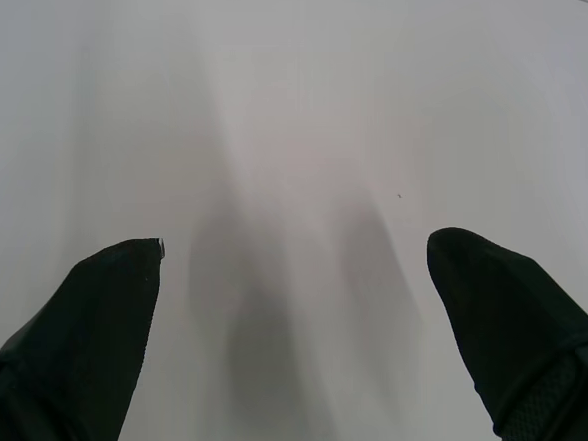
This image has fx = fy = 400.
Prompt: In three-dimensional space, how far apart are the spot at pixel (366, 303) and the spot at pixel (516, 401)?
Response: 6.1 cm

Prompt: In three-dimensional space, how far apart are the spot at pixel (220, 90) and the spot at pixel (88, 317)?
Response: 12.3 cm

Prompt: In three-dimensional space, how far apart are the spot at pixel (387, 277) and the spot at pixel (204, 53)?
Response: 12.3 cm

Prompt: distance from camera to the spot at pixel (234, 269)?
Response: 12.7 cm

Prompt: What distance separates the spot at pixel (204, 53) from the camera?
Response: 17.3 cm

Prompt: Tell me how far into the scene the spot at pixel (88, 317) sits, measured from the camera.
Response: 6.2 cm

